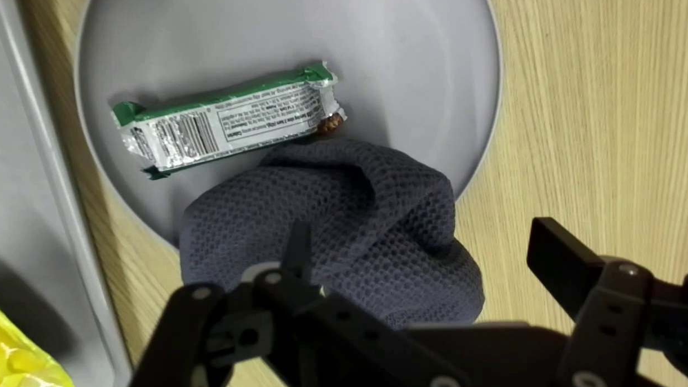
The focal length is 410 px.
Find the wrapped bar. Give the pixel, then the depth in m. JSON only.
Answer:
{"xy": [226, 122], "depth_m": 0.240}

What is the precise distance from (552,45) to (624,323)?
25.7cm

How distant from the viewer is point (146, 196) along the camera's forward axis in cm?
27.1

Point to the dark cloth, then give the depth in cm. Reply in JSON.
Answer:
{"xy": [346, 227], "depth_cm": 20.9}

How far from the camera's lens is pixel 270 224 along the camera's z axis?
9.10 inches

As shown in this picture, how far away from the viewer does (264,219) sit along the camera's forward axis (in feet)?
0.76

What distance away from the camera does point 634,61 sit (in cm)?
30.3

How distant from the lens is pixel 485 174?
324mm

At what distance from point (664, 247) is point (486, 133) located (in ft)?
0.84

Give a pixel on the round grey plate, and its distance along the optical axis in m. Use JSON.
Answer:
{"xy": [396, 55], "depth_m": 0.266}

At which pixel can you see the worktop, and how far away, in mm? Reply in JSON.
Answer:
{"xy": [573, 95], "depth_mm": 307}

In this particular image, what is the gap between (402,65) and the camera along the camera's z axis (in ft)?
0.88

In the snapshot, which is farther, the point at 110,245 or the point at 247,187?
the point at 110,245

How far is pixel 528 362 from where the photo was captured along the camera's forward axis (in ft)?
0.27

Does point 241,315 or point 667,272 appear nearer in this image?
point 241,315

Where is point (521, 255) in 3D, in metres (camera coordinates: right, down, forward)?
(0.162, 0.057, 0.370)

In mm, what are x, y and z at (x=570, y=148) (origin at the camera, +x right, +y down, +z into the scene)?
(183, -36, 328)

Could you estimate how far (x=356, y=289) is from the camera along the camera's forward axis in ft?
0.68

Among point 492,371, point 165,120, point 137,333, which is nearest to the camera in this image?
point 492,371

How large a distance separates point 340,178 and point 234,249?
3.04 inches

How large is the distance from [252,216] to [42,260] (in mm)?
169
